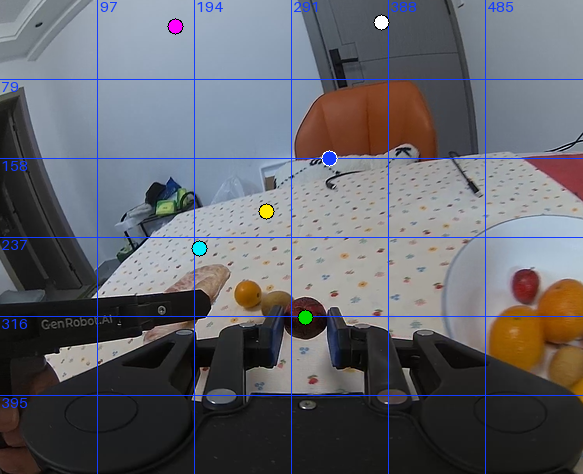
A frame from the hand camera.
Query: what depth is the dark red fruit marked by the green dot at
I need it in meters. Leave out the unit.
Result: 0.128
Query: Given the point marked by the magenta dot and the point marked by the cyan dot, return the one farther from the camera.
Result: point marked by the magenta dot
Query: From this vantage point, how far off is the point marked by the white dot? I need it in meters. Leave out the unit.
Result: 1.242
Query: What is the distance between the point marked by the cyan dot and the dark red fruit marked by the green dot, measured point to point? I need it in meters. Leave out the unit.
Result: 0.321
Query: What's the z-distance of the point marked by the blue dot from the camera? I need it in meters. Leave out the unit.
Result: 0.872
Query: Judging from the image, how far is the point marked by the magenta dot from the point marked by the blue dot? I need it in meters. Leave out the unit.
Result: 1.496
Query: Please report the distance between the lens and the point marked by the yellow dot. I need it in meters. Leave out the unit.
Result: 0.468
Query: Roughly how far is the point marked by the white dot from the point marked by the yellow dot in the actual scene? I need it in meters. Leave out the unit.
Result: 1.492
